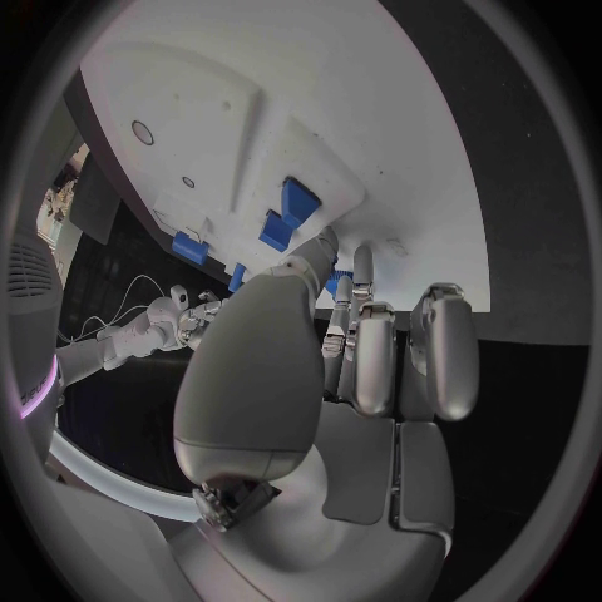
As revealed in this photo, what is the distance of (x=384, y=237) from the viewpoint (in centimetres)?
10.8

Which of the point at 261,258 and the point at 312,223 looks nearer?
the point at 312,223

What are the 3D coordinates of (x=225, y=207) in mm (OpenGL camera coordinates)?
(-68, 66, -129)

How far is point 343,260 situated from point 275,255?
0.288 ft

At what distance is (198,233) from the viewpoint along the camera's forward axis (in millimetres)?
170

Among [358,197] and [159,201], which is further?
[159,201]

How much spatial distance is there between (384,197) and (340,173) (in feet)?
0.091

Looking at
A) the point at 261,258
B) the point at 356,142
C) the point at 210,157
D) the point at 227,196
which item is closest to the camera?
the point at 356,142

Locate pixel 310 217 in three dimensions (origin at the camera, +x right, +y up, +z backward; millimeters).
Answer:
(5, 45, -108)

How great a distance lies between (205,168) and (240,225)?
7.7 cm

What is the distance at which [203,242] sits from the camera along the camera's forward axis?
247 mm

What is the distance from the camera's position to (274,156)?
0.073m

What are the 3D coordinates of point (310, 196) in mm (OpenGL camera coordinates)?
(4, 48, -88)

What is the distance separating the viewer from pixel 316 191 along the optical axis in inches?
3.38

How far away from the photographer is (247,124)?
0.061 m

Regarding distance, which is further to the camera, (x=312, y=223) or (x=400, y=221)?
(x=312, y=223)

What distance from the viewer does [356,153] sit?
6.5cm

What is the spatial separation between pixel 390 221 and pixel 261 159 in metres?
0.085

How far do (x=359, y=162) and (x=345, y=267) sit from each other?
10.4cm

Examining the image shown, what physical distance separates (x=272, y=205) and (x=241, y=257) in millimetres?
135

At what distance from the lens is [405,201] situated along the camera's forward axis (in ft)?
0.247

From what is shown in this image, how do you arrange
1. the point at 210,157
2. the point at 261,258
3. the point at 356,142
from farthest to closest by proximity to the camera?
the point at 261,258 > the point at 210,157 > the point at 356,142

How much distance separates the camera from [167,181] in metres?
0.112
